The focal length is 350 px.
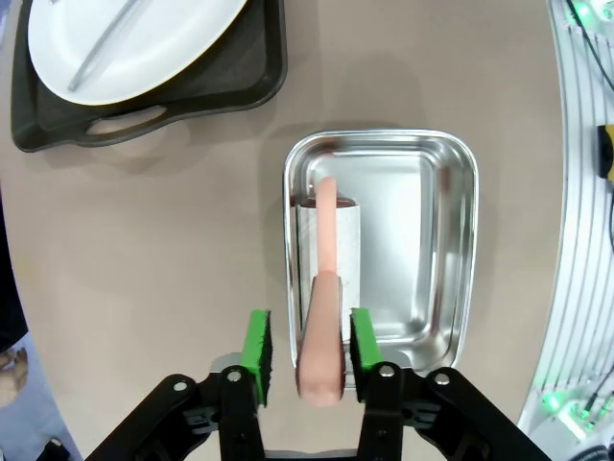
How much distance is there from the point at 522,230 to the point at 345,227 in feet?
0.55

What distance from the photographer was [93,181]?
280mm

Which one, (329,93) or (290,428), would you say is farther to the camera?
(290,428)

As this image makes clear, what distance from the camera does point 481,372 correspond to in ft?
0.97

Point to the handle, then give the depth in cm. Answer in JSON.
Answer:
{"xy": [325, 318], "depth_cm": 14.2}

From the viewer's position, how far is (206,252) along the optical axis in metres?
0.29

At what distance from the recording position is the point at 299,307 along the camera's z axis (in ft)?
0.79

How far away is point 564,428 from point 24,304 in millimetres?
830

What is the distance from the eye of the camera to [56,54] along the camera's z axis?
9.33 inches

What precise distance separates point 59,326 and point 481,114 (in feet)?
1.56

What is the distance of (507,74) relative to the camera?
23.6 cm

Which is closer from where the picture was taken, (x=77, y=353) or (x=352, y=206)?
(x=352, y=206)

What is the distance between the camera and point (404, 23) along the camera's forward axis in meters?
0.23

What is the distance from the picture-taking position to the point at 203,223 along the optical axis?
282mm

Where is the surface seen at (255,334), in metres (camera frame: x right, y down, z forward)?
(-0.019, 0.037, 0.125)

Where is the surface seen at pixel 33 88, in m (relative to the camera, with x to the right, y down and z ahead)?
(-0.281, -0.152, 0.256)

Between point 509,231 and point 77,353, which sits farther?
point 77,353

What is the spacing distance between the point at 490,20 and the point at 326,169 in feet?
0.65
